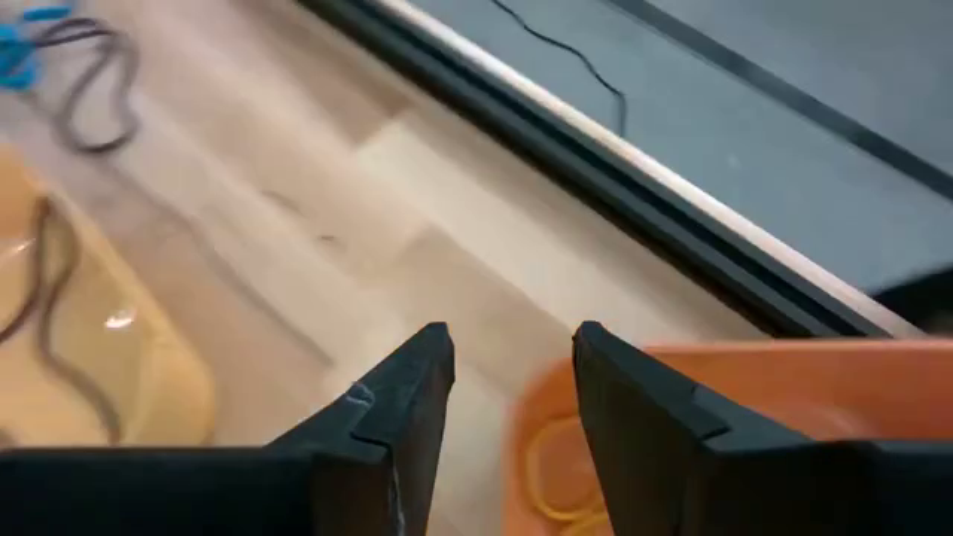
gripper has to go right for the black frame rail seen at <596, 149>?
A. Yes
B. No
A. Yes
How far in the gripper's pointing direction does the black frame rail seen at <596, 149> lie beyond the fingertips?
A. 26 cm
B. 56 cm
C. 12 cm
C. 12 cm
